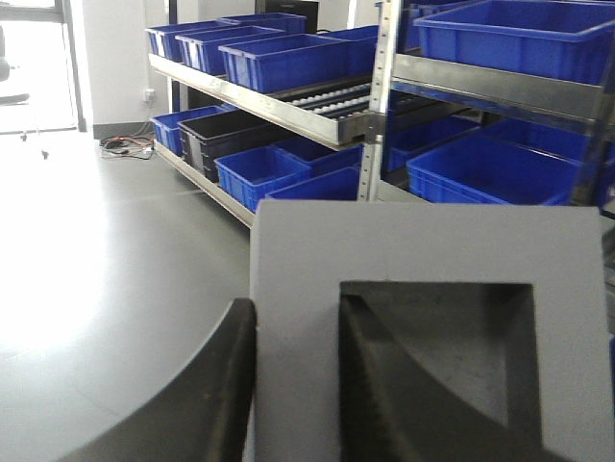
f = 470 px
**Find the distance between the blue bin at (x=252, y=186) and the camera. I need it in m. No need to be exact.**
2.1 metres from the camera.

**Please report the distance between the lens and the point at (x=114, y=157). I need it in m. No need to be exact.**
Maybe 3.4 metres.

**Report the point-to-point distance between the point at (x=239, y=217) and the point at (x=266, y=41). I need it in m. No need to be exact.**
About 0.8 metres, straight-line.

